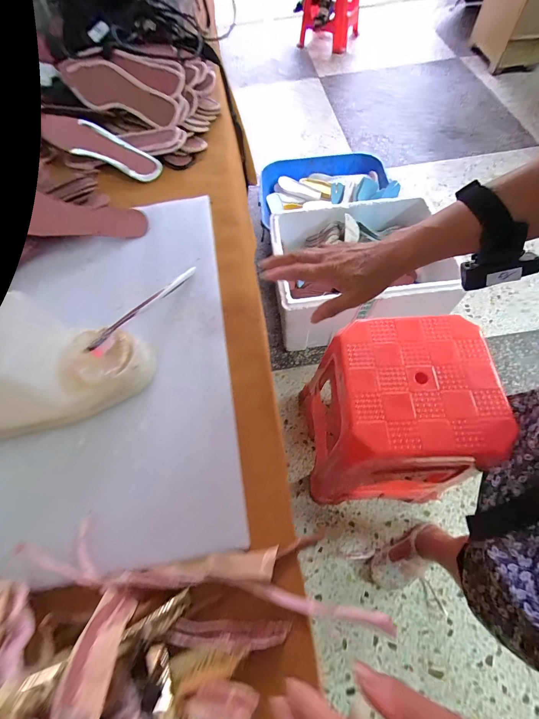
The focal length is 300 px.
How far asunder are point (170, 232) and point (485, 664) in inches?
48.19

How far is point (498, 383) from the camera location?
55.0 cm

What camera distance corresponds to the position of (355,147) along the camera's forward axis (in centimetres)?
151.5

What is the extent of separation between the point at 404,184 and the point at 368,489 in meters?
1.472

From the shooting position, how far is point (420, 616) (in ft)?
2.670

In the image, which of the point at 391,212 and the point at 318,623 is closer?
the point at 318,623

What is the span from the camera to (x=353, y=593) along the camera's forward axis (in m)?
0.842

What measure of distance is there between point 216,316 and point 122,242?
0.200 meters

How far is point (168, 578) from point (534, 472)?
1.713 feet

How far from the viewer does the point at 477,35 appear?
1.521 m

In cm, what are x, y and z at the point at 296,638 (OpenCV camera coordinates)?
(2.3, 23.8, 25.9)

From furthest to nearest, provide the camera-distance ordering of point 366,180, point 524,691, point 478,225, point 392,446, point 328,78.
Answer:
point 328,78
point 366,180
point 524,691
point 392,446
point 478,225

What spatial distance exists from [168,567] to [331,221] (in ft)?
3.600

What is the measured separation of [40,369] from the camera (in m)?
0.302

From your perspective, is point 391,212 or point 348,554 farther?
point 391,212

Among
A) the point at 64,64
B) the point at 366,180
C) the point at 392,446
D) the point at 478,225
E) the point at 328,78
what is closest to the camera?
the point at 478,225

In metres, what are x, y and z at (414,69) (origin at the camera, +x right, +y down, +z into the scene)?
(0.676, -1.351, 1.416)

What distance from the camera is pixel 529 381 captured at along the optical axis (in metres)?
1.086

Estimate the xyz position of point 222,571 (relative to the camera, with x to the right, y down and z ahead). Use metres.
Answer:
(-0.042, 0.191, 0.273)

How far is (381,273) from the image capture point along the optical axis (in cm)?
33.5

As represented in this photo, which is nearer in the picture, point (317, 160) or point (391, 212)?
point (391, 212)

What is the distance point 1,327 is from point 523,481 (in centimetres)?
70.3

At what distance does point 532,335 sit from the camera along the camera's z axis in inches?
45.47
